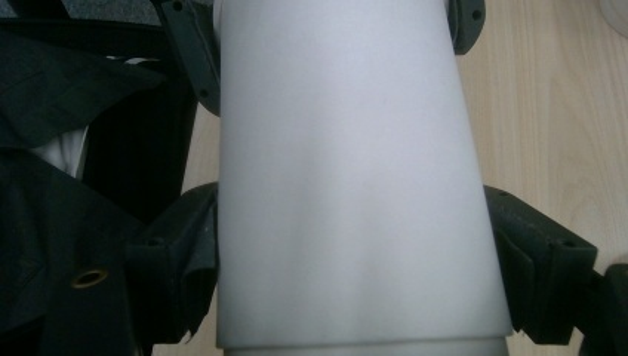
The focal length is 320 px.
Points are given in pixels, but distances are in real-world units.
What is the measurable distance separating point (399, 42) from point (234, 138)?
4.5cm

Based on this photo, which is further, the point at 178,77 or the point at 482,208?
the point at 178,77

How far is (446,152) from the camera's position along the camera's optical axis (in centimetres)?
7.3

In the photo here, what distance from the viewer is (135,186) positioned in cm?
26.8

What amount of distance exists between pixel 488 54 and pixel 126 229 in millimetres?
295

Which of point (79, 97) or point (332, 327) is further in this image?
point (79, 97)

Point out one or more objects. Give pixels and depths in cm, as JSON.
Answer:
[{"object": "cup wall", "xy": [348, 184], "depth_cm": 6.9}]

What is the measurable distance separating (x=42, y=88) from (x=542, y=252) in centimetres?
33.7

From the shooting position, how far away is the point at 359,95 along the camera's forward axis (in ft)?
0.239

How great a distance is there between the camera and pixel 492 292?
6.9 cm

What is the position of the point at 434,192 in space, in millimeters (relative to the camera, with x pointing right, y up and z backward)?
(27, -3, -70)

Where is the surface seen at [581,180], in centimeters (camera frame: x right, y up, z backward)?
(18.3, -0.2, -21.8)

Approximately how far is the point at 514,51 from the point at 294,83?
0.233 metres

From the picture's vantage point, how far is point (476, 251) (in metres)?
0.071

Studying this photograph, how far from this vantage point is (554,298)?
0.219ft

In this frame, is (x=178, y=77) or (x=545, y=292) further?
(x=178, y=77)

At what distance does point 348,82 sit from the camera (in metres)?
0.073

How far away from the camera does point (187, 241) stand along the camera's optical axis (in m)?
0.069
